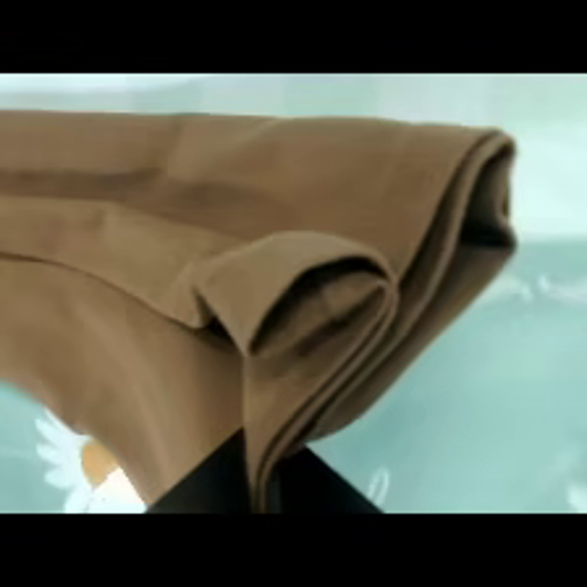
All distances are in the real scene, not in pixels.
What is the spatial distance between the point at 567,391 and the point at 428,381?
5.3 centimetres

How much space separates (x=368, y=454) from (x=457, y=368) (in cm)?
6.2

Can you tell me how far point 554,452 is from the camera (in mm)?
242

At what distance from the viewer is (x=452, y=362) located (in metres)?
0.25

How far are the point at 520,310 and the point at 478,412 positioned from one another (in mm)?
48

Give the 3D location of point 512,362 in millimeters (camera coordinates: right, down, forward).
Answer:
(102, 15, 239)

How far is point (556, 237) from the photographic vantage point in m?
0.21

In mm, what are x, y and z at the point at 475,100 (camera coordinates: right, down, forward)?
(78, -80, 213)

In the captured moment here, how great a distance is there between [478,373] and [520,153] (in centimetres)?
8.7

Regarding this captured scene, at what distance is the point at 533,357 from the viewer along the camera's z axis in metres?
0.23

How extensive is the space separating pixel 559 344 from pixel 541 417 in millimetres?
32

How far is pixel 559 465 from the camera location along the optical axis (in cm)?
24.2

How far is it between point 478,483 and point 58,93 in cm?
27.6

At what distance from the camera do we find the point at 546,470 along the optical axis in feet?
0.81

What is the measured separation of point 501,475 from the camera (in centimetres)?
25.5

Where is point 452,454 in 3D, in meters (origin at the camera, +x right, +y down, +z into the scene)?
(0.086, 0.056, 0.263)

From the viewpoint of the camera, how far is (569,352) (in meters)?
0.23

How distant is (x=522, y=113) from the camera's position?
207mm
